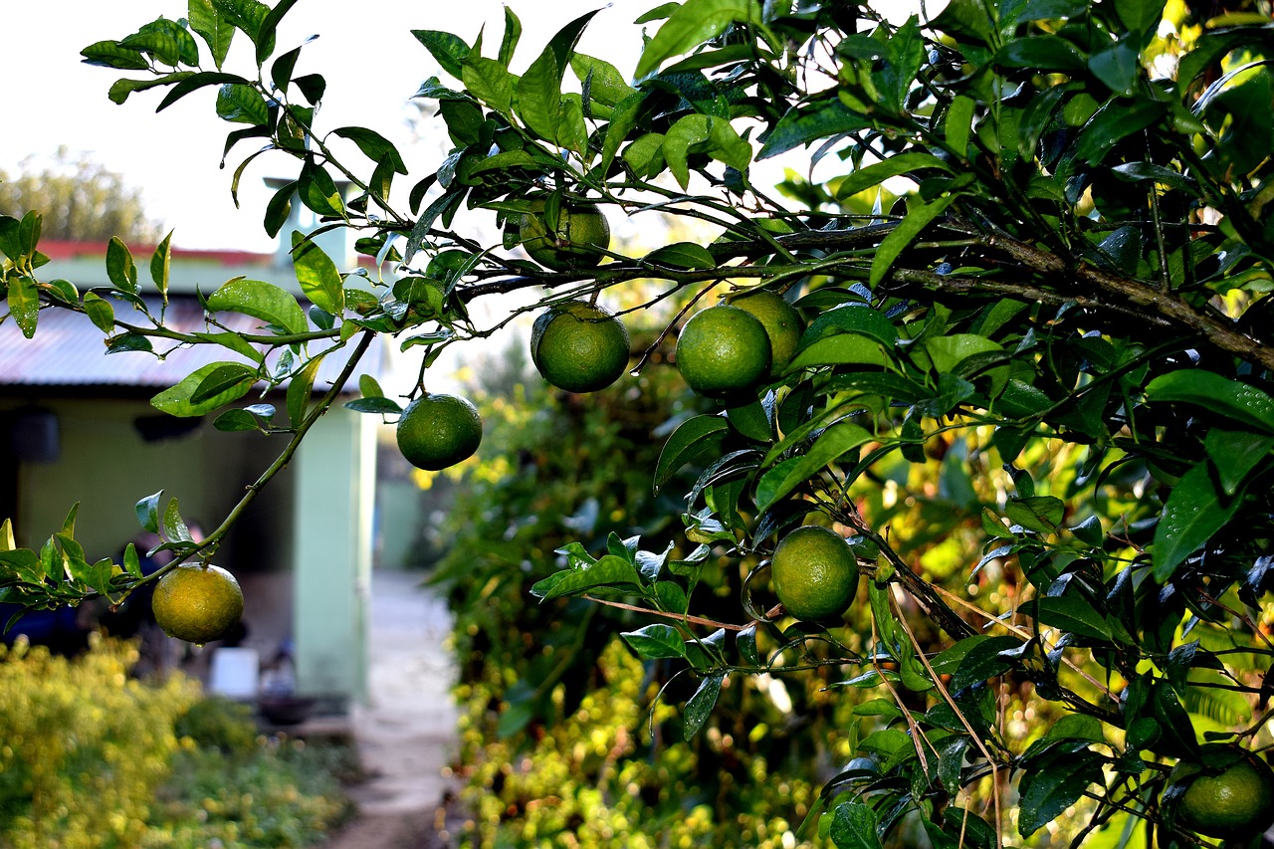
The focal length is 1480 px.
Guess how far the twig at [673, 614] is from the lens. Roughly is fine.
102 cm.

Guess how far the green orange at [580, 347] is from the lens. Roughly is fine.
101 cm.

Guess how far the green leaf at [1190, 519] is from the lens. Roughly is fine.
82 cm.

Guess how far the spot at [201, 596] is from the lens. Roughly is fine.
102 cm.

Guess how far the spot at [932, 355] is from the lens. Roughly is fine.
87 cm.

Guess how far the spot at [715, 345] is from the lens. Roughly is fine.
92 cm.

